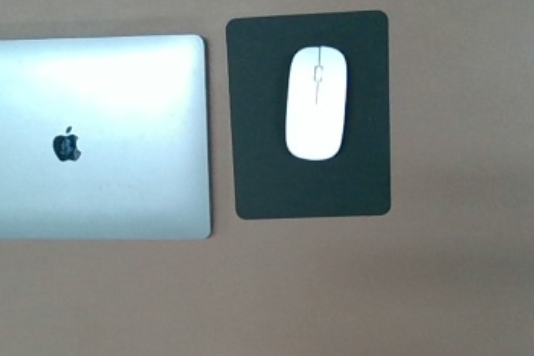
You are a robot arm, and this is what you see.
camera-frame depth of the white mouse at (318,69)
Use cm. 59.2 centimetres
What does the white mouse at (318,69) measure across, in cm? 5.9 centimetres
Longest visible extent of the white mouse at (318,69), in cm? 11.5 centimetres
